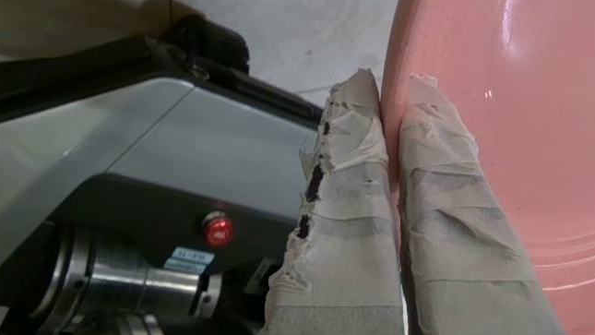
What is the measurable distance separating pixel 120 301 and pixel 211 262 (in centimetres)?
9.6

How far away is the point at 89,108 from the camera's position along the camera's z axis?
42.7 cm

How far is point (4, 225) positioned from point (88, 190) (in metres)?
0.062

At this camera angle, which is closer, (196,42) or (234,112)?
(234,112)

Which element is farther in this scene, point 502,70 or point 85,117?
point 85,117

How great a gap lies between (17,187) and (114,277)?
0.161 m

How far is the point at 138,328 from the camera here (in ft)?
1.497

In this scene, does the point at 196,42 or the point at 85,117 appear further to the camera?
the point at 196,42

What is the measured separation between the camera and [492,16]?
13.6cm

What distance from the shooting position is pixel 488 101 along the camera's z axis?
149mm

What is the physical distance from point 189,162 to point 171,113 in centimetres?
4.9

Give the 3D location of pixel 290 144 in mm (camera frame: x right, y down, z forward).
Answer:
(-5, -21, 516)

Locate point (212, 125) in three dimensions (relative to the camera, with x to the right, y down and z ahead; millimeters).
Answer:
(-65, -33, 472)

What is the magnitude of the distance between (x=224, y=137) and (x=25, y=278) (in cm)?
21.9

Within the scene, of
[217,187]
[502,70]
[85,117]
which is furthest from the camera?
[217,187]

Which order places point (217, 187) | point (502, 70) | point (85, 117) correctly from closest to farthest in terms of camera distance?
point (502, 70)
point (85, 117)
point (217, 187)

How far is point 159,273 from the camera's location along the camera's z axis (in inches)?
22.91

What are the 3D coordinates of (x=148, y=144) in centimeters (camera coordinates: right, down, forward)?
(-11.1, -1.8, 45.8)

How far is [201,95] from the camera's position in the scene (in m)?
0.454

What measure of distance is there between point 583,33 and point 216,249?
1.465ft

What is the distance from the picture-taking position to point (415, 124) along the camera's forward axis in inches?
4.41

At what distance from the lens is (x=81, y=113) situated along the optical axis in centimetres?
42.7

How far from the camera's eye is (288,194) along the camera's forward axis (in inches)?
21.57
